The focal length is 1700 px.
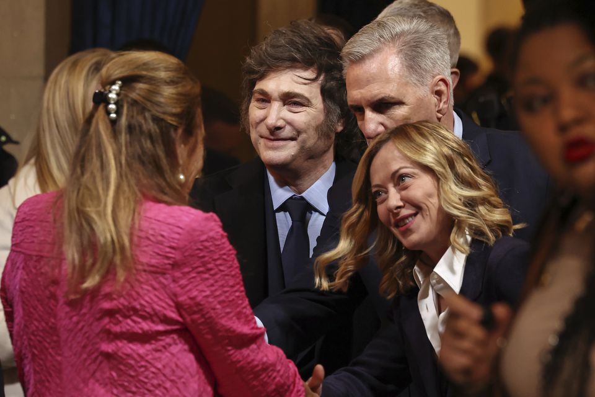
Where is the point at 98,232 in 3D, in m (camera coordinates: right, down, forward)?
(-0.35, 0.06, 2.97)

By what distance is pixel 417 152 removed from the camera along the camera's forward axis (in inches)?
159

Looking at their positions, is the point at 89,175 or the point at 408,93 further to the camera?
the point at 408,93

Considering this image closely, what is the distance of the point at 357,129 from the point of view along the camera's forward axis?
5504 mm

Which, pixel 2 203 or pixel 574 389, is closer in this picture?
pixel 574 389

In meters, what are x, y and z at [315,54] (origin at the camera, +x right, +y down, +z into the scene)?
(0.06, -0.44, 5.26)

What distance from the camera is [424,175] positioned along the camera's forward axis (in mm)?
4039

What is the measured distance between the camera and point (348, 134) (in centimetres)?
546

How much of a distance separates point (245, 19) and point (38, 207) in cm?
595

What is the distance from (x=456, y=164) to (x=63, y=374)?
135 centimetres

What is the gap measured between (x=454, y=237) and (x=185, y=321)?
98 cm

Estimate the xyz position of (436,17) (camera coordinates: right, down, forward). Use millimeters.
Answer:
(460, -600, 5637)

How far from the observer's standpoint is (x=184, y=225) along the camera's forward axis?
9.79 ft

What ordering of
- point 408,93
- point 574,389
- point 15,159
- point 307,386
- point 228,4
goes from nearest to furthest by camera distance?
point 574,389 → point 307,386 → point 408,93 → point 15,159 → point 228,4

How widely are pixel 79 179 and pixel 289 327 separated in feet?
4.78

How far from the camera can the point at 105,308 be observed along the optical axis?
295 cm

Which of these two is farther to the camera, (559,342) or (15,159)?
(15,159)

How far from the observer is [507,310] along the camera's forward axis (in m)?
1.54

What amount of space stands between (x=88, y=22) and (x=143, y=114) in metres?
5.45

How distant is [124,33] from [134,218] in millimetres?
5587

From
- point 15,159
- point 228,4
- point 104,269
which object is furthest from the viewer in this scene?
point 228,4

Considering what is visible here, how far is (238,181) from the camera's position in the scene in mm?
5359

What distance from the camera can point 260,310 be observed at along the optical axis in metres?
4.52
